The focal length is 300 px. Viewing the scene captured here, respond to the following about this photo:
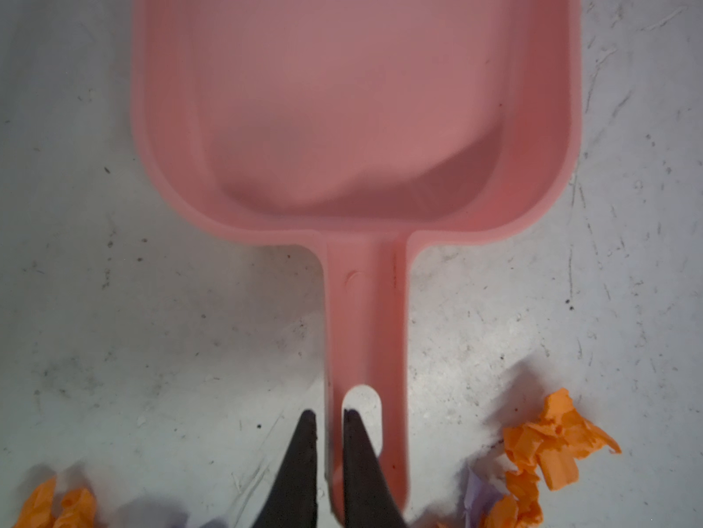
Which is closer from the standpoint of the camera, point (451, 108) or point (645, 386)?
point (451, 108)

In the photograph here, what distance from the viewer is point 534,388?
0.467ft

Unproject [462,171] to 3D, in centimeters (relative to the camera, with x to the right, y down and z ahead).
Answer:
(4.5, -3.5, 12.4)

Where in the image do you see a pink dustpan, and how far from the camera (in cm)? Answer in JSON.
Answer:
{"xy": [352, 115], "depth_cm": 11.8}

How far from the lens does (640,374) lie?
0.486ft

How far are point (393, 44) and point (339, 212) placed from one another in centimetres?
6.5

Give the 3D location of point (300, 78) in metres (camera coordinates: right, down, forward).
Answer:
(-0.020, -0.068, 0.115)

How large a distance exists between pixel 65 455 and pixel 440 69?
21.7cm

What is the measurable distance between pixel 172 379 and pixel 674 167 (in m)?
0.232

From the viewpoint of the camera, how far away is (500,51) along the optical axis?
122 millimetres

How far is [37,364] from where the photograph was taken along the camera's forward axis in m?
0.114

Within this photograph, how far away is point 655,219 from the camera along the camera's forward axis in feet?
0.459

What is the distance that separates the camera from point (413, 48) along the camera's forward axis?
119 millimetres

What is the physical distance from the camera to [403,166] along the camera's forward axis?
12.2 centimetres

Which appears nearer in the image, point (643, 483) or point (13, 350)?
point (13, 350)

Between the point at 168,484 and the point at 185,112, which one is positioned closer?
the point at 185,112

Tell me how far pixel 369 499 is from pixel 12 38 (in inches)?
7.18

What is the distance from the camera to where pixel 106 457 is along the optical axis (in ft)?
0.401
